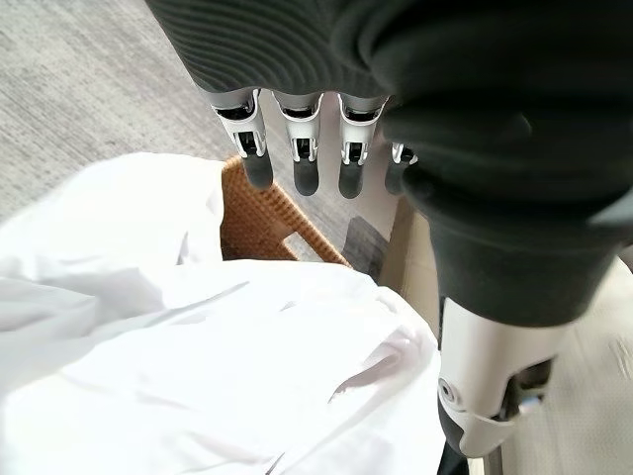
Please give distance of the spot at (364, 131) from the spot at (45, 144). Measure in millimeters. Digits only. 512
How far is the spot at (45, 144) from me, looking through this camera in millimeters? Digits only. 432
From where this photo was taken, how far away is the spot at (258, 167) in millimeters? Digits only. 165
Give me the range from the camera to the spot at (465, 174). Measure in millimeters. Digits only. 52
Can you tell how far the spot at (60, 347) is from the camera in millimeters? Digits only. 115
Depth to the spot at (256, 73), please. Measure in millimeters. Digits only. 79
